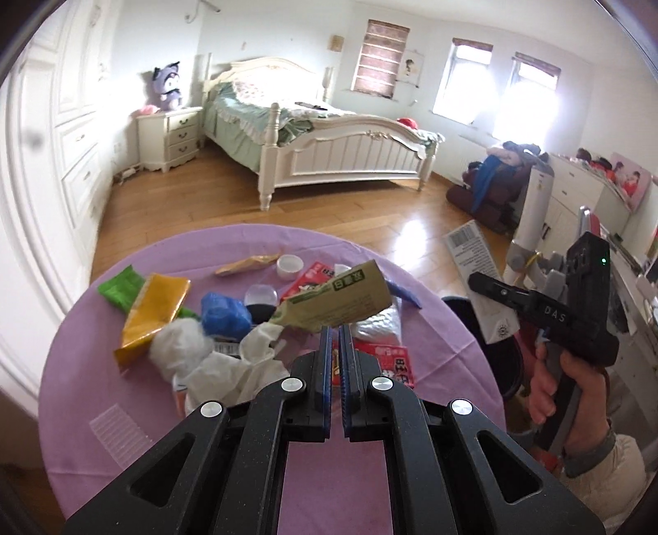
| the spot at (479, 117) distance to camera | 247.8 cm. |
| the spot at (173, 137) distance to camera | 183.1 cm. |
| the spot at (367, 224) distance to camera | 169.6 cm. |
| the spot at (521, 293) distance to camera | 17.0 cm. |
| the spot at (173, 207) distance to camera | 145.8 cm. |
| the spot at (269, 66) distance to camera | 241.5 cm. |
